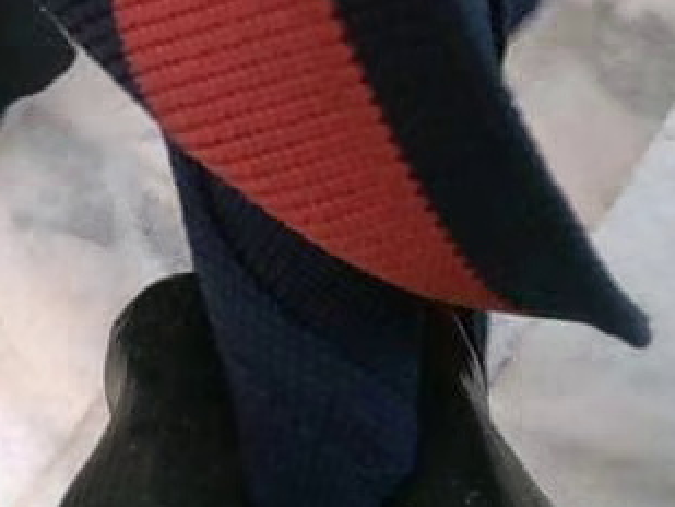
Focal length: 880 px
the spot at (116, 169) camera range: 32.9 inches
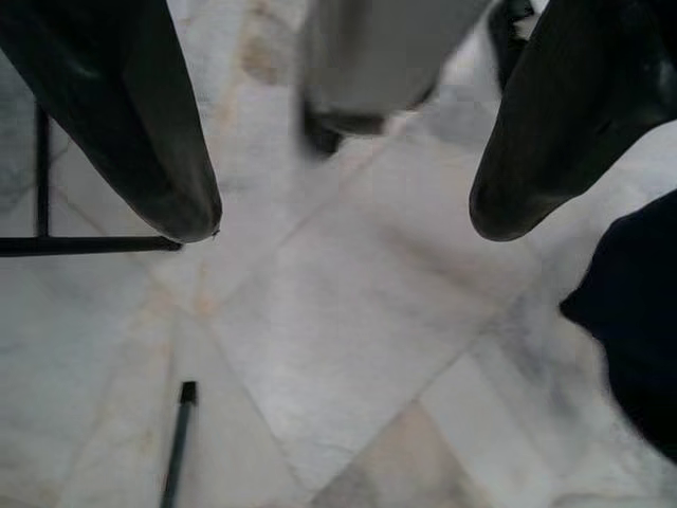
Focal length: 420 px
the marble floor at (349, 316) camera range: 25.2 inches
